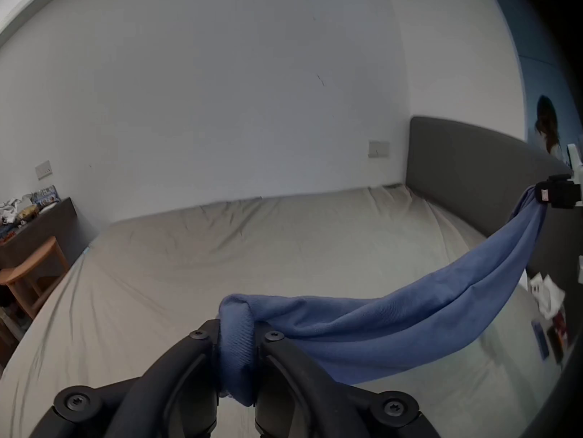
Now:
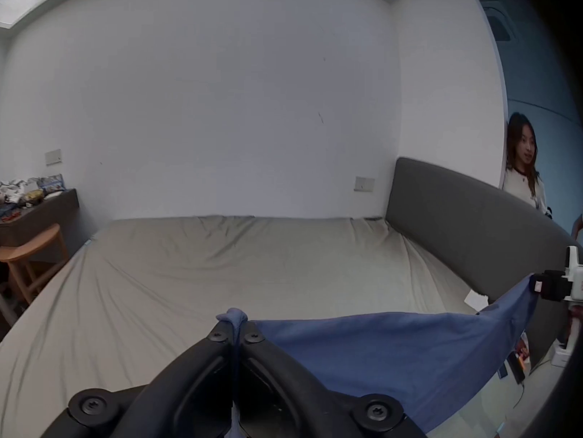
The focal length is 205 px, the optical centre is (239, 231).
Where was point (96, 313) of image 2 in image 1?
[90, 329]
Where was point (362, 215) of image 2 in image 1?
[380, 183]
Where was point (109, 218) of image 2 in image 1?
[108, 221]
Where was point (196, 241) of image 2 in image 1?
[197, 233]
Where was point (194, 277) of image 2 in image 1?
[195, 276]
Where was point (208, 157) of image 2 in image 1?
[200, 139]
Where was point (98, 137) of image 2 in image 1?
[83, 140]
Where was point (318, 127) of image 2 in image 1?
[318, 89]
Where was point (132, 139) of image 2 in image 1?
[117, 135]
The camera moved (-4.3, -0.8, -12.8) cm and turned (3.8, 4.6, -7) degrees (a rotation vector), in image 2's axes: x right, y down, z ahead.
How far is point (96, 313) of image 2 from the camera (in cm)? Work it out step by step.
Same point in image 1: (90, 329)
Lens distortion: too large to triangulate
Depth ~ 52.6 cm
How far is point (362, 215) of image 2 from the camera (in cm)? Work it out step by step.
Same point in image 1: (380, 183)
Lens distortion: too large to triangulate
Depth ~ 133.9 cm
